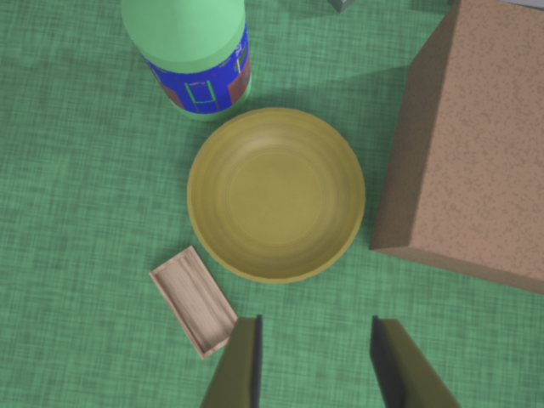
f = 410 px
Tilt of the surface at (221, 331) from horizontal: 0°
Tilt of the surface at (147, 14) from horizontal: 53°
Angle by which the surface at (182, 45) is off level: 54°
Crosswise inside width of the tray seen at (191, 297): 3 centimeters
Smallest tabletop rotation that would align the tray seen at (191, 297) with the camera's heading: 36°
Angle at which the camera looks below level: 82°
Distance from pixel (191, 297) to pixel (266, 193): 9 centimeters
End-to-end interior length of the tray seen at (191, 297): 6 centimeters
